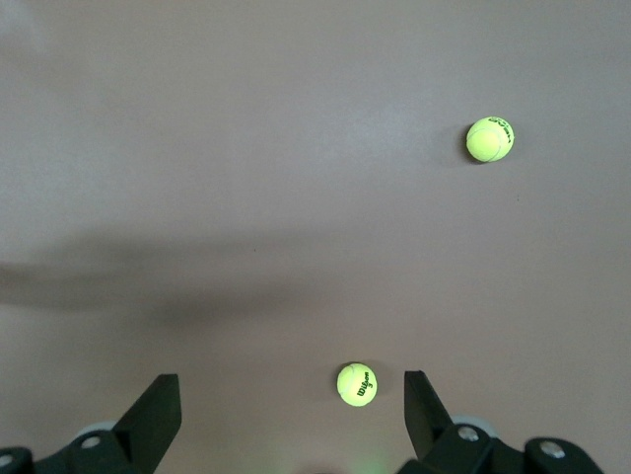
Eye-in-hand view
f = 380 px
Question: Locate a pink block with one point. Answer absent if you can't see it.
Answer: absent

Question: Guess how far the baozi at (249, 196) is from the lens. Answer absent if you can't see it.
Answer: absent

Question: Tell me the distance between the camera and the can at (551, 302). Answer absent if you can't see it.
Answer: absent

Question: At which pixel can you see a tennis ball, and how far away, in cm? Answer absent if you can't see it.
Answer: (355, 383), 63.3 cm

